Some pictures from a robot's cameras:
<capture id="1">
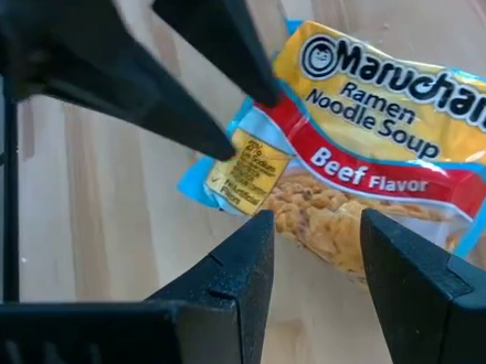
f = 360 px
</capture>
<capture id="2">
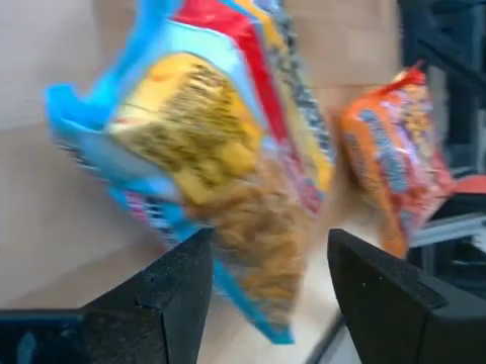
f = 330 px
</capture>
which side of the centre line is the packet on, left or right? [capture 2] right
